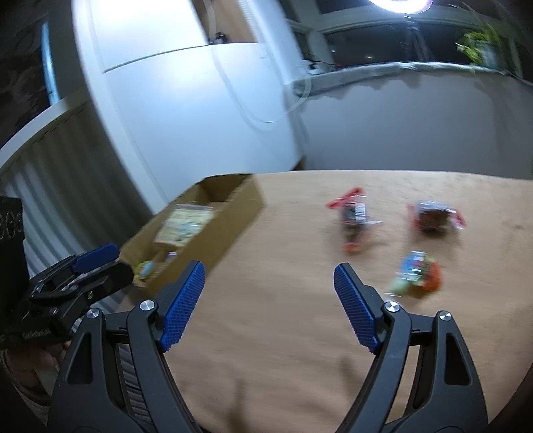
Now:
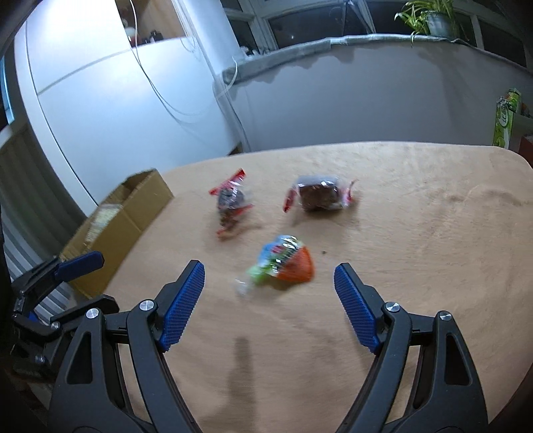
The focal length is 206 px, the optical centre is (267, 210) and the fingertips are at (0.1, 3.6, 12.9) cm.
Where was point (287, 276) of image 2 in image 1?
[428, 286]
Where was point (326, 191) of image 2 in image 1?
[445, 216]
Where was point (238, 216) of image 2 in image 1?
[365, 232]
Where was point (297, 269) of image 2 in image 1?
[433, 280]
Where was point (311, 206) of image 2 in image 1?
[429, 227]
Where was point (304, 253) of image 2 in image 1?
[436, 267]
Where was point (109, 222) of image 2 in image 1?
[204, 225]
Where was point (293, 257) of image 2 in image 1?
[430, 270]
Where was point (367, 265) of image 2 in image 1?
[472, 276]
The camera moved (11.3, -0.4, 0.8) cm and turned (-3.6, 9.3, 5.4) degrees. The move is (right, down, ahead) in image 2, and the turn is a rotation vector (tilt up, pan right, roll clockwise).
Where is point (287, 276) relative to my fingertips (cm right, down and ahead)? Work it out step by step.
In image 1: (428, 286)
Lens distortion: too large to triangulate
Depth ≈ 15.8 cm
Right of the camera ≈ 1.6 cm
Down from the camera ≈ 5.2 cm
Offset = (right, down, depth) - fingertips = (1.6, 5.2, 15.8) - (0.1, 3.6, 12.9) = (1.5, 1.6, 2.9) cm
Between the fingers? no
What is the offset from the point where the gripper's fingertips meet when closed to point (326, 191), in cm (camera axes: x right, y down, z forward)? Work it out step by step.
In image 1: (445, 216)
Lens distortion: too large to triangulate
Depth ≈ 19.1 cm
Right of the camera ≈ 5.7 cm
Down from the camera ≈ -1.8 cm
Offset = (right, down, depth) - fingertips = (5.7, -1.8, 19.1) - (0.1, 3.6, 12.9) = (5.6, -5.4, 6.2) cm
Between the fingers? no
